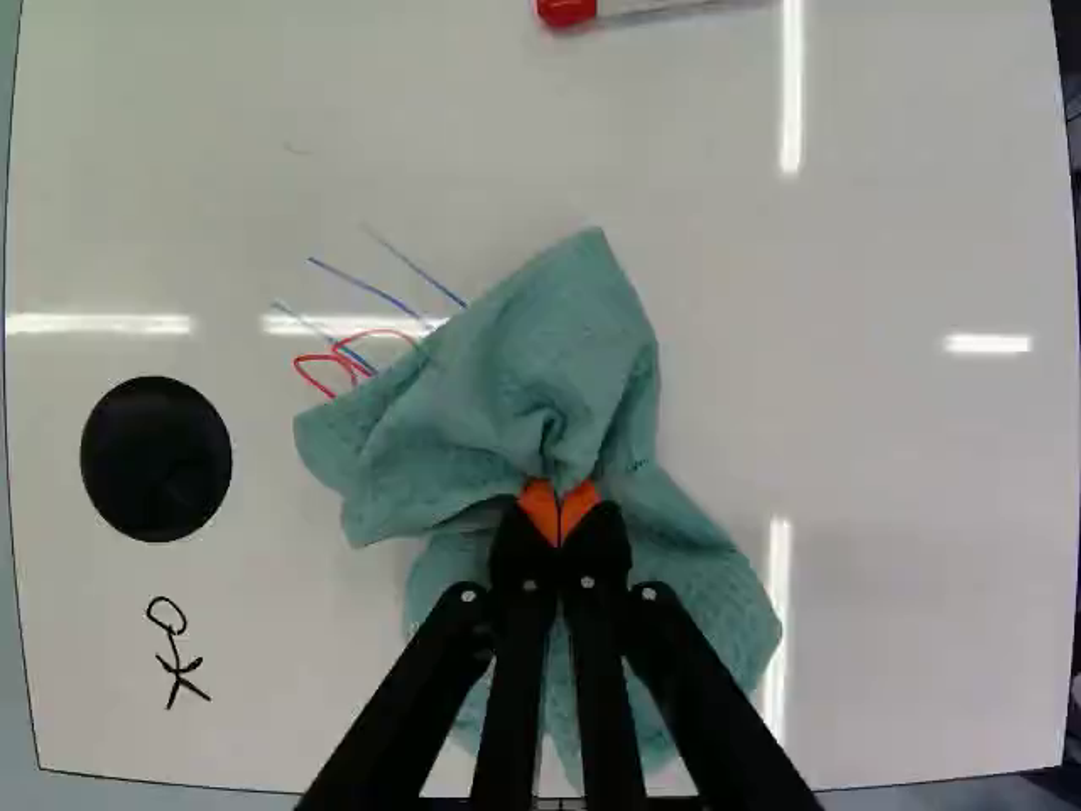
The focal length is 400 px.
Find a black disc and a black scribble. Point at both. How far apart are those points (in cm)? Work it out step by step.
Black disc: pixel (154, 460), depth ≈ 21.7 cm
Black scribble: pixel (176, 654), depth ≈ 22.1 cm
Difference across the image ≈ 11.0 cm
Depth difference = 22.1 - 21.7 = 0.4 cm
Straight-line distance = √(difference across the image² + depth difference²) = √(11.0² + 0.4²) = 11.0 cm
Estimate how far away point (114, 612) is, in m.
0.22
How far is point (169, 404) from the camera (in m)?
0.22
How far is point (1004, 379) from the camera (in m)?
0.21
